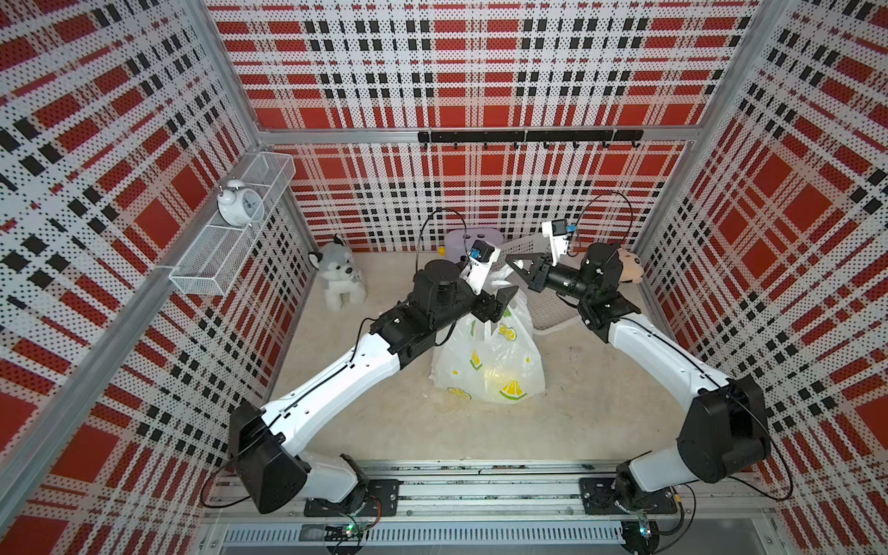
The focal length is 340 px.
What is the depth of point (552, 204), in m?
1.141
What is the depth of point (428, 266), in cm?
53.1
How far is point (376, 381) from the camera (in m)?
0.492
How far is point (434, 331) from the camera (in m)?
0.535
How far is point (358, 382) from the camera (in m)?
0.459
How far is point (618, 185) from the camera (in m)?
1.068
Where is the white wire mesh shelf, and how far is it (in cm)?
(270, 174), 91.9 cm
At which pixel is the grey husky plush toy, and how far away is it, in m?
(344, 281), 1.009 m
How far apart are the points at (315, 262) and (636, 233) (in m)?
1.071
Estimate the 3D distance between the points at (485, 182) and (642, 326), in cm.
67.8
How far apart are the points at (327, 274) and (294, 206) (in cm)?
29.2
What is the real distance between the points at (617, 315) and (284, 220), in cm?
100.2
